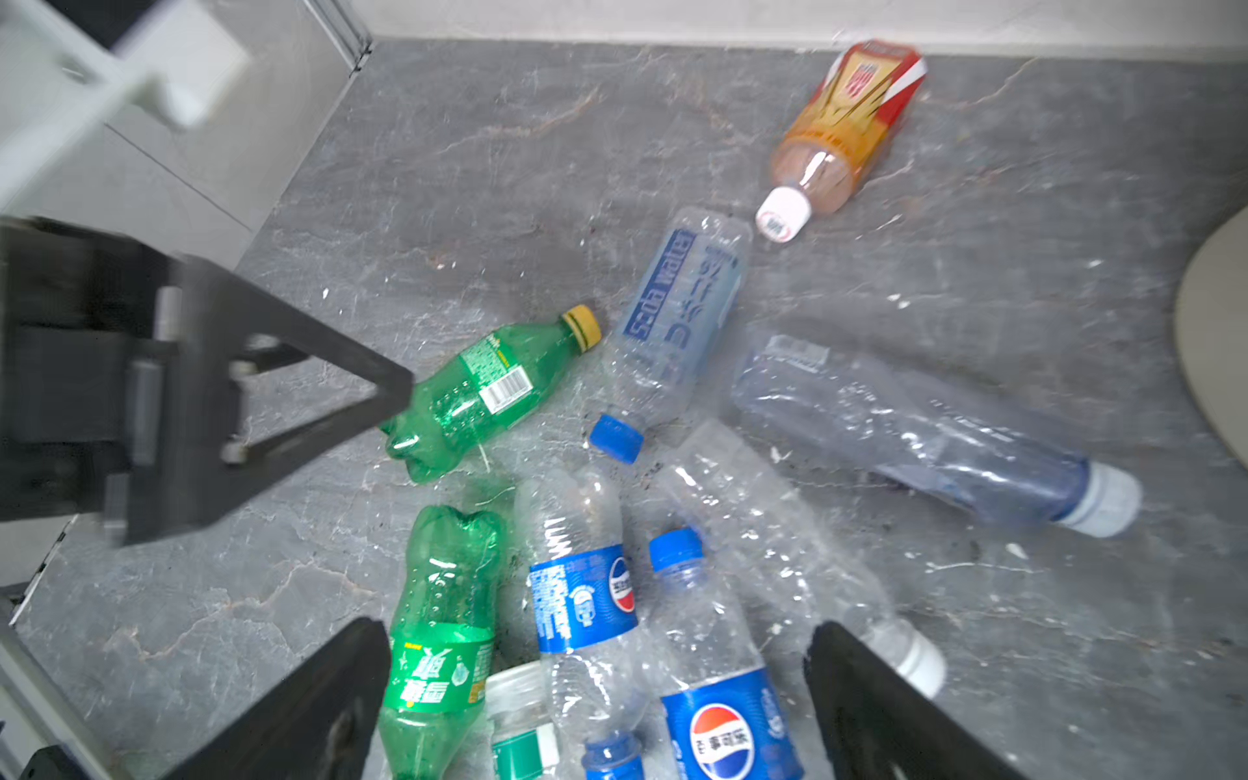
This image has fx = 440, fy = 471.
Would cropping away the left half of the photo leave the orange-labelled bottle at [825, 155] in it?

yes

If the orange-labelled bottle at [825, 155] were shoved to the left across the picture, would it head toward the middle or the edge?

the middle

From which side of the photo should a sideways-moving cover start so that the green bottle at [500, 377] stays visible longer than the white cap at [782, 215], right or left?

right

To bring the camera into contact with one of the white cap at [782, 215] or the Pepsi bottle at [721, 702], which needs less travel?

the Pepsi bottle

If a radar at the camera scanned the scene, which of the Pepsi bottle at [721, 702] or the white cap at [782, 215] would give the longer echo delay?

the white cap

